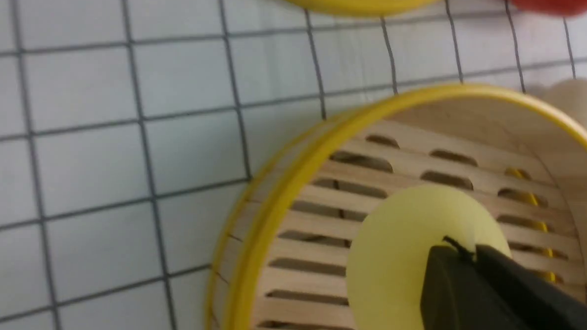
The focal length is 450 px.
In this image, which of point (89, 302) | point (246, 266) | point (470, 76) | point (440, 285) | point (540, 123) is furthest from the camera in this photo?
point (470, 76)

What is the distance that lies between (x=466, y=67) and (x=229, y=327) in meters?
0.223

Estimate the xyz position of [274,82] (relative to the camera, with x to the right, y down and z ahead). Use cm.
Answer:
(-1.1, -4.6, 24.9)

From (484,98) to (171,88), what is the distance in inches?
6.26

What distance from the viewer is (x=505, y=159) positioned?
0.254 metres

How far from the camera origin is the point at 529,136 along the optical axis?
24.4 centimetres

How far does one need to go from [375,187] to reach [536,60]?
0.573 feet

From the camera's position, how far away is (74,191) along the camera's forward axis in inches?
8.27

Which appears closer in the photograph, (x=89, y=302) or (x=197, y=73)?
(x=89, y=302)

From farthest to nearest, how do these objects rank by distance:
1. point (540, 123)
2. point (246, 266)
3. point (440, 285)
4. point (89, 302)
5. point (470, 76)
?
point (470, 76) → point (540, 123) → point (89, 302) → point (246, 266) → point (440, 285)

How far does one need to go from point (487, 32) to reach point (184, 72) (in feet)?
0.665

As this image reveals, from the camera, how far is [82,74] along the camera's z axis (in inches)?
8.57

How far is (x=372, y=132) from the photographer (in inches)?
9.17

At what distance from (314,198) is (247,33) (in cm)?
10.2

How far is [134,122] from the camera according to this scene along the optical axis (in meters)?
0.223

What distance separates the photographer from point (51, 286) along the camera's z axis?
7.98 inches

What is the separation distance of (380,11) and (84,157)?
0.182 m

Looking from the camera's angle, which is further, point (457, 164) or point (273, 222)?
point (457, 164)

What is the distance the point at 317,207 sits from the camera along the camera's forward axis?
0.746ft

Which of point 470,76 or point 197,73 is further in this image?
point 470,76

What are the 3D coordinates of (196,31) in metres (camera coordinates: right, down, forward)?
(-0.052, -0.071, 0.239)

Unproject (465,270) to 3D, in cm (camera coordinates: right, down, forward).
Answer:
(3.9, 2.4, 10.2)

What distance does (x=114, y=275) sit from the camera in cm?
21.2
